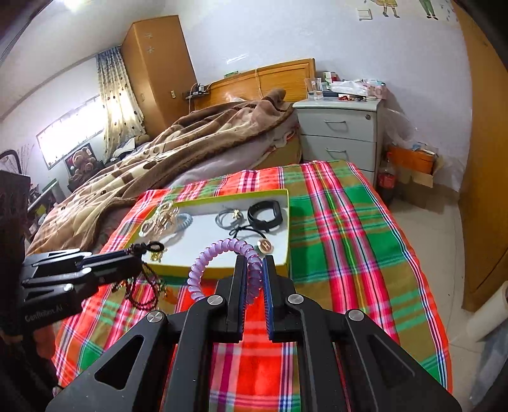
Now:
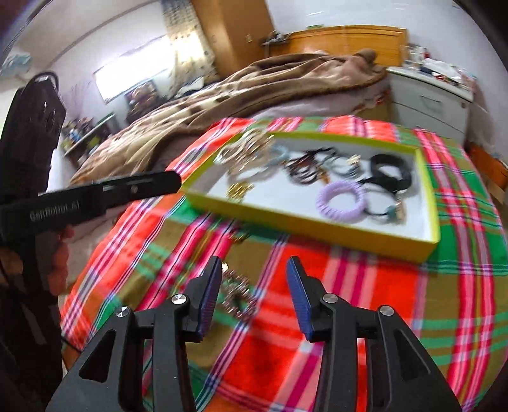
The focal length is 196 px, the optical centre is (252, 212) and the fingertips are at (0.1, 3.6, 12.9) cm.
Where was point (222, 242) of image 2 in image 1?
[150, 291]
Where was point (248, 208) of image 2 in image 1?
[165, 266]
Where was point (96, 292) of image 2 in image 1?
[74, 341]
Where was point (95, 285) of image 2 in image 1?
[73, 337]
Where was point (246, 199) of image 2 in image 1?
[163, 259]
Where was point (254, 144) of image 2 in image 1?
[163, 218]
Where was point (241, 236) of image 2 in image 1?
[161, 286]
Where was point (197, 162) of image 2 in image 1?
[130, 233]
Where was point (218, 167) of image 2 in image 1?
[142, 238]
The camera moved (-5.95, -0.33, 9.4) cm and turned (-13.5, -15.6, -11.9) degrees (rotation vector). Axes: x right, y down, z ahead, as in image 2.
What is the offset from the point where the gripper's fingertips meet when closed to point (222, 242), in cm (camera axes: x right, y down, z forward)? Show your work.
Same point in image 1: (150, 291)
Lens distortion: too large to triangulate
Estimated depth ≈ 19.8 cm
Right of the camera = (x - centre x) · depth / focal length = (222 - 252) · 19.8 / 196 = -3.0 cm
Down from the camera = (y - centre y) · depth / focal length = (242 - 212) · 19.8 / 196 = 3.0 cm
Offset = (right, down, depth) - fingertips = (-3.0, 3.0, 19.8) - (0.1, 3.6, 12.9) = (-3.1, -0.6, 6.9) cm
Between the fingers? no
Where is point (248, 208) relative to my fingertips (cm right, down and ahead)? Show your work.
Same point in image 1: (165, 266)
Lens distortion: too large to triangulate
Estimated depth ≈ 18.2 cm
Right of the camera = (x - centre x) · depth / focal length = (248 - 252) · 18.2 / 196 = -0.4 cm
Down from the camera = (y - centre y) · depth / focal length = (208 - 212) · 18.2 / 196 = -0.4 cm
Offset = (right, down, depth) - fingertips = (-0.4, -0.4, 18.2) - (0.1, 3.6, 12.9) = (-0.5, -4.0, 5.3) cm
Between the fingers? no
